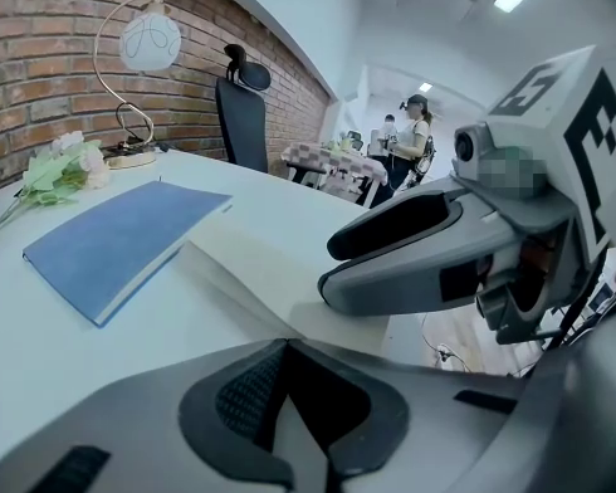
What's the distance from my viewpoint to pixel x=294, y=219? Answer in a sentence. The estimated depth of pixel x=294, y=219 from the camera is 26.5cm.
How far away from the viewer does pixel x=123, y=313 sit? Answer in a sentence. Pixel x=123, y=313 sits 8.5cm from the camera.
Distance between pixel x=228, y=316 and pixel x=294, y=219 please
Answer in a sentence. The Euclidean distance from pixel x=228, y=316 to pixel x=294, y=219 measures 17.7cm.
Seen from the camera, which is farther off, pixel x=297, y=206 or pixel x=269, y=117? Answer in a sentence. Out of pixel x=297, y=206 and pixel x=269, y=117, the one further from the camera is pixel x=269, y=117.
Could you check if pixel x=228, y=316 is closer to the camera than 5cm? no
